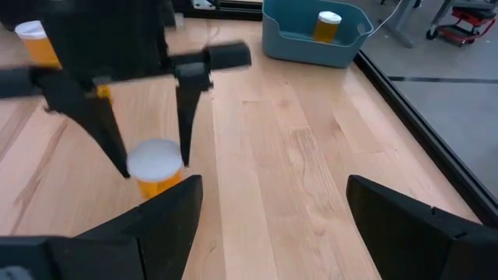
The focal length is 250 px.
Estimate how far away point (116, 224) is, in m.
0.064
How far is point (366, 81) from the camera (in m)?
0.472
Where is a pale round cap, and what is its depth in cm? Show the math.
Location: (154, 159)
Opposite edges: (127, 160), (181, 160)
Span in pixels = 181 - 127 = 54 px
Real span ≈ 4.4 cm
Distance = focal length · real span / span in pixels = 250 · 4.4 / 54 = 20.4 cm
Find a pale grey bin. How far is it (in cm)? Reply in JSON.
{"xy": [289, 15], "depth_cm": 54.4}
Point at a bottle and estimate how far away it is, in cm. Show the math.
Location: (329, 19)
Opposite edges: (317, 24), (337, 29)
Span in pixels = √((337 - 317)² + (29 - 24)²) = 21 px
Real span ≈ 4.2 cm
Distance = focal length · real span / span in pixels = 250 · 4.2 / 21 = 50.0 cm
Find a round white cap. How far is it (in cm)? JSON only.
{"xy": [29, 31], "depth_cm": 33.9}
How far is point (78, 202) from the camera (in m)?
0.252
